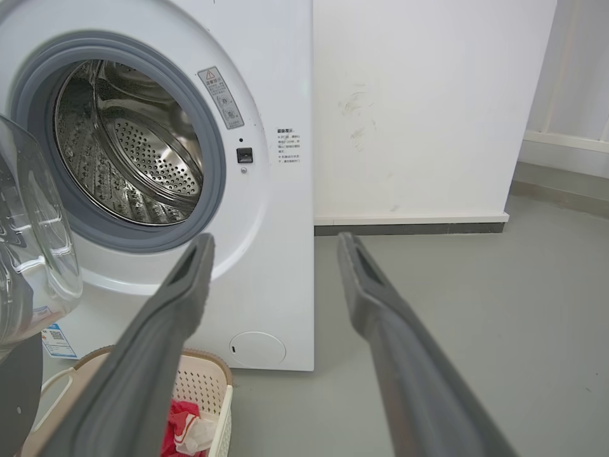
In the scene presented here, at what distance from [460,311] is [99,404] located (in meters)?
0.921

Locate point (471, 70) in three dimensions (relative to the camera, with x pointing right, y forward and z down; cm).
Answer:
(46.3, 91.7, -44.4)

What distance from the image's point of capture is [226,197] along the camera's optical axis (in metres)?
0.476

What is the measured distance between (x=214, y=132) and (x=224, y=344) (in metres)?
0.414

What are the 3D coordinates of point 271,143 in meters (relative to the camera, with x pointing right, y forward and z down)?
(-0.046, 0.415, -0.113)

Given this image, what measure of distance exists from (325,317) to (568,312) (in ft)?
1.988

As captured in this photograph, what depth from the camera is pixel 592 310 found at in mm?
837

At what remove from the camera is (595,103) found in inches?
53.65

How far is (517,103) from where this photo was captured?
3.157 feet

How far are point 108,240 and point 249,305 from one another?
0.277 m

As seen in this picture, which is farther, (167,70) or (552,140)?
(552,140)

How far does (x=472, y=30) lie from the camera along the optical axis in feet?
2.843

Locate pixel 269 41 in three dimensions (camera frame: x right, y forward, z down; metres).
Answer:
(-0.042, 0.357, -0.217)

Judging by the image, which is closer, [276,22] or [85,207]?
[276,22]

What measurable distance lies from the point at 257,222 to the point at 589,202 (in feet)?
4.661

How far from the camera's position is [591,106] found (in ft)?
4.523

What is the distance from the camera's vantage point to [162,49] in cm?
37.4

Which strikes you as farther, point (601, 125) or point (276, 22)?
point (601, 125)

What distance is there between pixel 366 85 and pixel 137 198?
0.722 m

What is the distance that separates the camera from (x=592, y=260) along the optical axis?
3.337 ft

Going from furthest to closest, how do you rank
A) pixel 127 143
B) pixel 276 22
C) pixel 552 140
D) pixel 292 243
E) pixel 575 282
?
pixel 552 140, pixel 575 282, pixel 127 143, pixel 292 243, pixel 276 22

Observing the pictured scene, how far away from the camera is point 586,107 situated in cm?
138.7

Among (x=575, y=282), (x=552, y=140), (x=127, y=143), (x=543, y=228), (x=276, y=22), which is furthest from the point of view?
(x=552, y=140)
